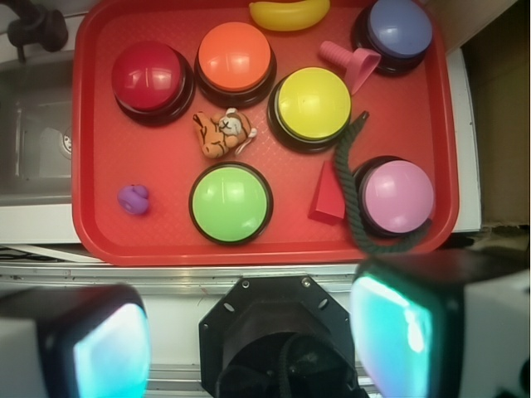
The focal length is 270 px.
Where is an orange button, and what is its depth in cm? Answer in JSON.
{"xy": [235, 50], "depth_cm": 25.7}
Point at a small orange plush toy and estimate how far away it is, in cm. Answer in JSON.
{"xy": [221, 133], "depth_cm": 26.4}
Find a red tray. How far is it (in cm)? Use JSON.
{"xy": [119, 152], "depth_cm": 28.8}
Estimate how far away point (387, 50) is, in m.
0.272
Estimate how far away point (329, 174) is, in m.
0.282
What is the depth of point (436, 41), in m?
0.288
